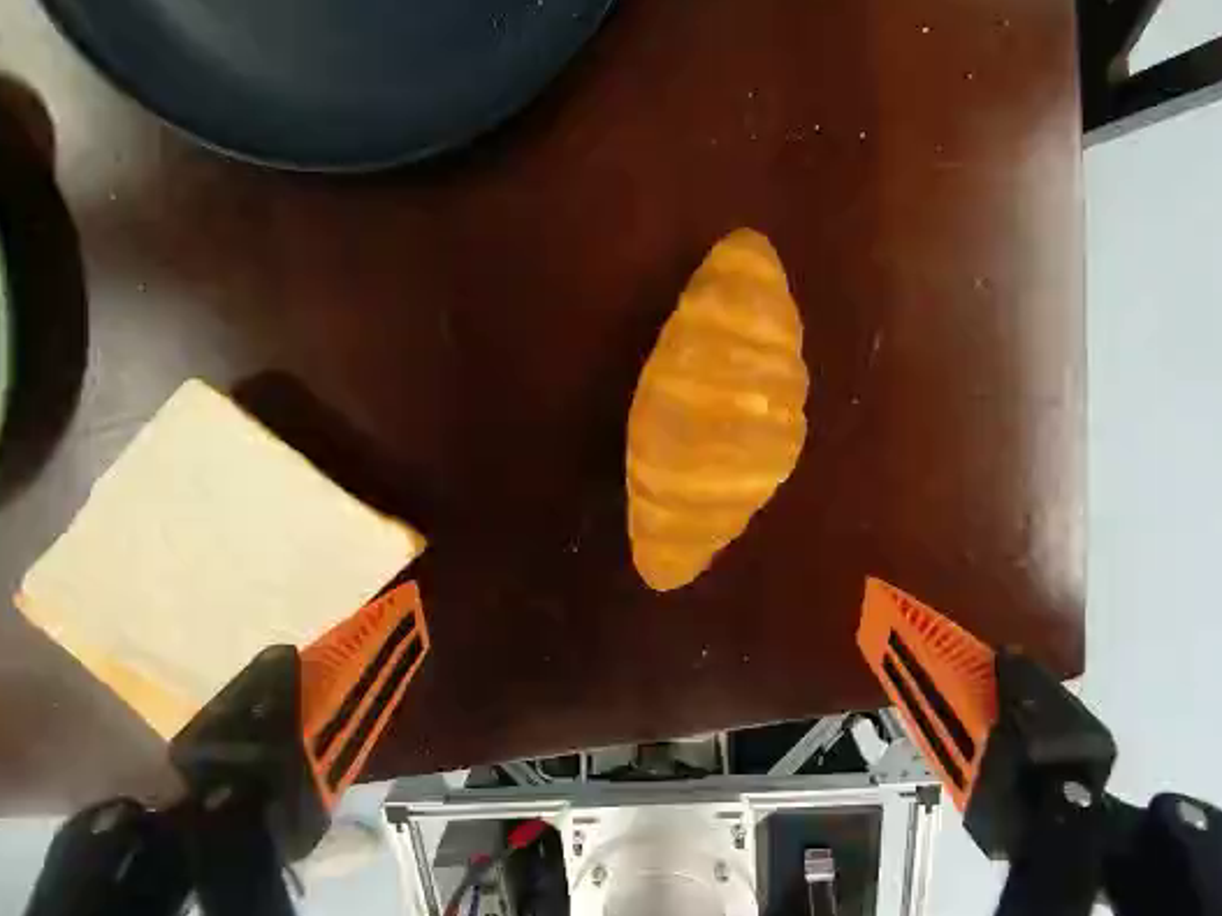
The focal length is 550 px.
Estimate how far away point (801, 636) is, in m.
0.262
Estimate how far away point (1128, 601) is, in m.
0.980
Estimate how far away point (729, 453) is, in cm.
19.7
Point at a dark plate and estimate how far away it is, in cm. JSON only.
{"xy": [342, 22], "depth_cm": 20.1}
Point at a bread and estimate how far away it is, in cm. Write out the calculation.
Pixel: (216, 541)
Opposite edges: (106, 686), (304, 462)
Apparent size = sqrt((304 - 106)**2 + (686 - 462)**2) = 299 px
True size ~ 12.9 cm
Depth = focal length * true size / apparent size = 550 * 12.9 / 299 = 23.7 cm
